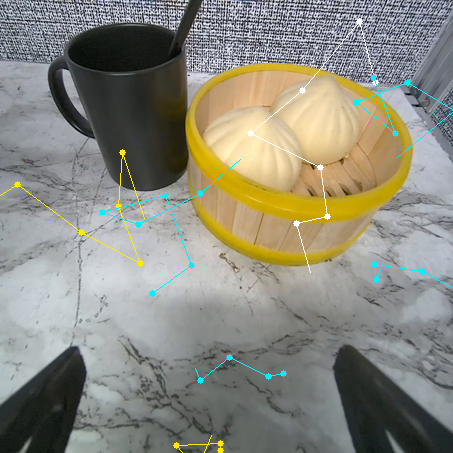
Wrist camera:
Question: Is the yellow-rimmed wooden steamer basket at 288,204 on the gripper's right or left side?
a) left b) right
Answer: b

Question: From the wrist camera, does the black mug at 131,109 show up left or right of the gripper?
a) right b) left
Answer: b

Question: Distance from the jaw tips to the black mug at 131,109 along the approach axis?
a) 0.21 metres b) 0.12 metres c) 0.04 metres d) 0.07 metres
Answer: b

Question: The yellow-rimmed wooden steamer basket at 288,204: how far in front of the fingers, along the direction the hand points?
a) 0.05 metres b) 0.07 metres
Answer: b

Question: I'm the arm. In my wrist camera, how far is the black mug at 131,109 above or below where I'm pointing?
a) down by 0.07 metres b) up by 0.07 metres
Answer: b

